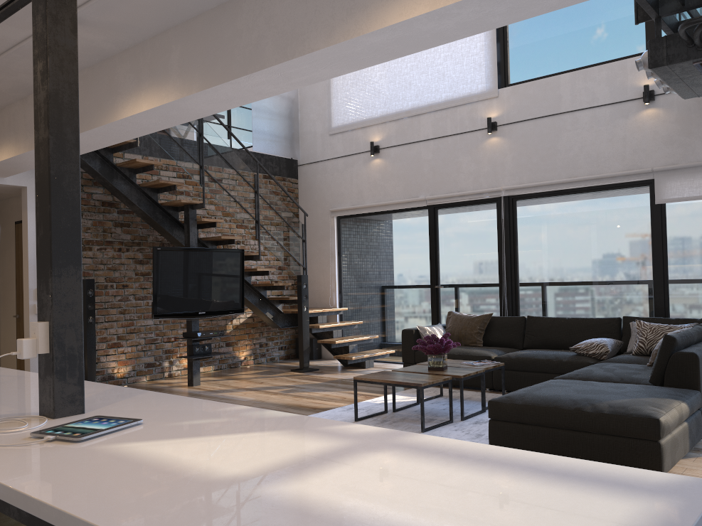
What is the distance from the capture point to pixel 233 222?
845cm

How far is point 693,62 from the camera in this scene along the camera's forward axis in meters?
4.13

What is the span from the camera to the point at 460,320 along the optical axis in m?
6.93

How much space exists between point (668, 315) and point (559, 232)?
1405 mm

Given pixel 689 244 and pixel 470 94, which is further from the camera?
pixel 470 94

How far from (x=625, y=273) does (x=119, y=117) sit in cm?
509

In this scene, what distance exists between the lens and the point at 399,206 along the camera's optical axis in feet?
27.1

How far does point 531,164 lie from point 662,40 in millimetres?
2940

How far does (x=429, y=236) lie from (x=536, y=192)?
1490 mm

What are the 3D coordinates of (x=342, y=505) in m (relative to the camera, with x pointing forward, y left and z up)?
(1.10, 0.01, -0.43)

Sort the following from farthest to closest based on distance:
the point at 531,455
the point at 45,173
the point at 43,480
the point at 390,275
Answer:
the point at 390,275 → the point at 45,173 → the point at 531,455 → the point at 43,480

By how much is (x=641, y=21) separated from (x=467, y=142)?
11.1 feet

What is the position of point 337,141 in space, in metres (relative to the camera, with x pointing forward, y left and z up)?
(8.96, 0.19, 1.72)

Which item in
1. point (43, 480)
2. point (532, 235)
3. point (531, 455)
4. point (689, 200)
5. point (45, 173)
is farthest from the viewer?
point (532, 235)

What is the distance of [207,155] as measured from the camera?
274 inches

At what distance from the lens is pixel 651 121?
632cm

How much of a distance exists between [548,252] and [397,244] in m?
2.04

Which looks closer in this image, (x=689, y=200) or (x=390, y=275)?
(x=689, y=200)

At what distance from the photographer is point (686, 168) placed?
20.0 feet

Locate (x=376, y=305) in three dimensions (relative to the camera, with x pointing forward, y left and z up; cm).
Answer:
(858, -35, -58)

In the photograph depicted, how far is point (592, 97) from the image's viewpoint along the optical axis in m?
6.70

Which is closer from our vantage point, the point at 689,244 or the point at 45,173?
the point at 45,173

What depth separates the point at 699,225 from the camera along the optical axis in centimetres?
612
